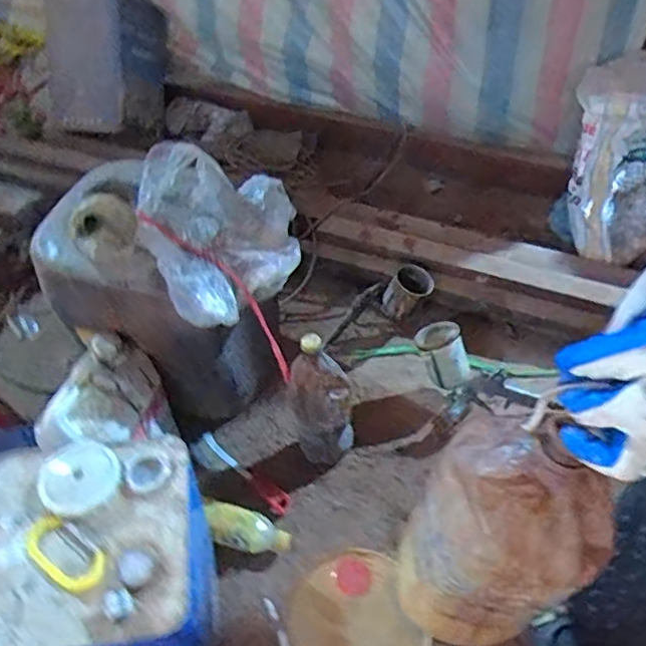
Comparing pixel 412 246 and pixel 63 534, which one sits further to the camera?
pixel 412 246

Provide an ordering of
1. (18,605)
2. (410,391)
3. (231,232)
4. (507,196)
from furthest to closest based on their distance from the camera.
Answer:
(507,196)
(410,391)
(231,232)
(18,605)

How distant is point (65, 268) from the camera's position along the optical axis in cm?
83.8

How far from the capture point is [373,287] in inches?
48.27

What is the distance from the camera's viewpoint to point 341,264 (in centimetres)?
128.1

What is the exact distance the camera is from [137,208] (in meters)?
0.837

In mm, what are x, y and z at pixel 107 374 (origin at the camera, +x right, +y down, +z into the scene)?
(-321, 77, 861)

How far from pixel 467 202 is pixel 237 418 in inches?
32.36

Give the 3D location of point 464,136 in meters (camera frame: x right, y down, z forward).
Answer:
(0.313, -0.410, 1.288)

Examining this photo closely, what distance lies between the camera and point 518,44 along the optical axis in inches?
47.21

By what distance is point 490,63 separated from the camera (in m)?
1.215

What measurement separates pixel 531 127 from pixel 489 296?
1.378 feet

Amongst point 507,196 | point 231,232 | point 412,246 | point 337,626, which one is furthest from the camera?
point 507,196

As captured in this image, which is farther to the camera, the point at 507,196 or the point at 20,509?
the point at 507,196

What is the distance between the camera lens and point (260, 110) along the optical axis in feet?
5.045

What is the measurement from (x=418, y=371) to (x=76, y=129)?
1126mm

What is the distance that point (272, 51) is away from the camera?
1491 millimetres

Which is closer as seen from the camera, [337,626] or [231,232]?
[337,626]

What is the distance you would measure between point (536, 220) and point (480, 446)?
1.146 meters

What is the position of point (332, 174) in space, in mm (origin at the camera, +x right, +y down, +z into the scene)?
(25, -386, 1513)

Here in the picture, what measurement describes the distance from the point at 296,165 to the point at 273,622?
3.598ft

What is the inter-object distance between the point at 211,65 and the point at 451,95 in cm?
62.4

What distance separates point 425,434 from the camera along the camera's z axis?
1069 millimetres
